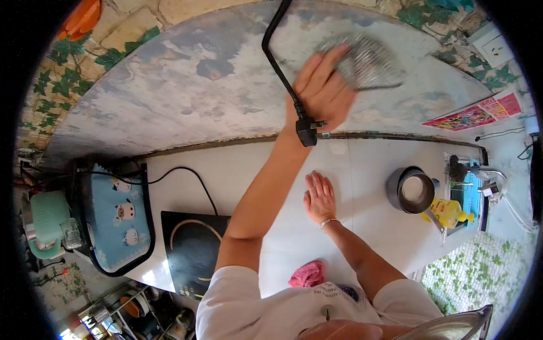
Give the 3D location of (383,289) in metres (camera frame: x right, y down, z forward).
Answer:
(0.172, 0.179, 0.208)

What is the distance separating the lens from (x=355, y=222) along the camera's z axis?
0.558 metres

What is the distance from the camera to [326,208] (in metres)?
0.513

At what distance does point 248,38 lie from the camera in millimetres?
119

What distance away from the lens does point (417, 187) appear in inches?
17.87

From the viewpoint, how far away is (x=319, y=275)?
1.710 ft

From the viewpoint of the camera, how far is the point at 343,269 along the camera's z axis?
1.835 feet

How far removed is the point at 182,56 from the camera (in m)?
0.121

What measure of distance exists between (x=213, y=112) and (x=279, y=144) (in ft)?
0.458

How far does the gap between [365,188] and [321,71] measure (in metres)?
0.487

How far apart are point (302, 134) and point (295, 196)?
1.674ft

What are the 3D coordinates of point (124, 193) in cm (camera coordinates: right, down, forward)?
(-55.7, 4.7, 44.3)

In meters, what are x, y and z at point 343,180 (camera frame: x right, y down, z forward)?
(0.211, 0.000, 0.542)

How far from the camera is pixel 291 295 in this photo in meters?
0.254

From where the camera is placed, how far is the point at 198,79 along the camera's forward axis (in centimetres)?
17.1
